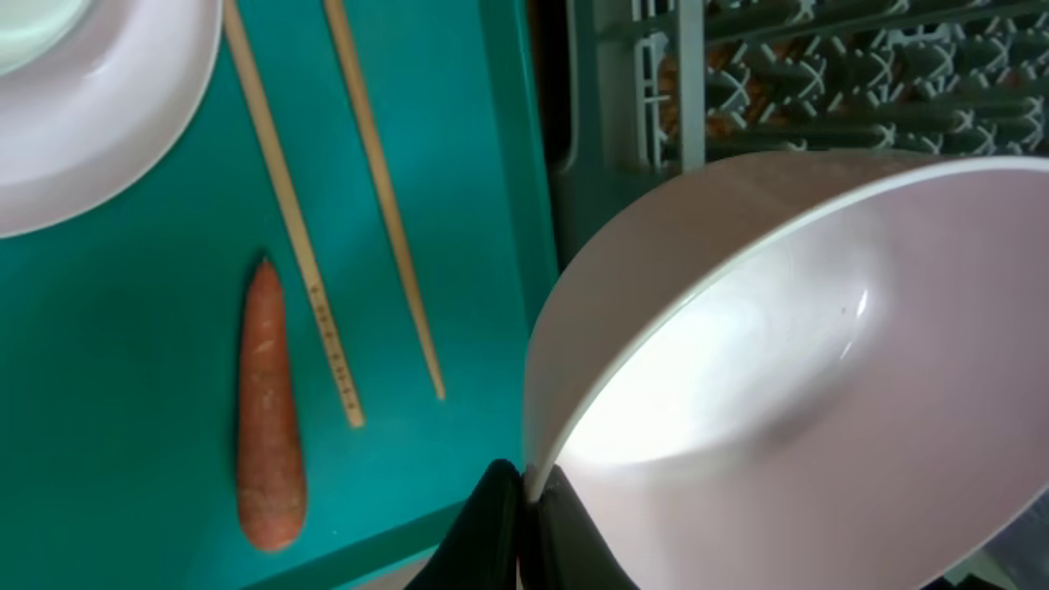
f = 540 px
**right or left: where does the carrot have to go to get to the white plate at x=100, y=104?**
left

**Someone wants to drag the white plate at x=100, y=104 to the white bowl at x=789, y=374. Do they drag it right or left in the picture?**
right

**Looking at the frame, which way is the white bowl at x=789, y=374 from the carrot, up or down?**
up

**Is the white bowl at x=789, y=374 supposed to come closer to the camera or go farther from the camera to get to the carrot?**
farther

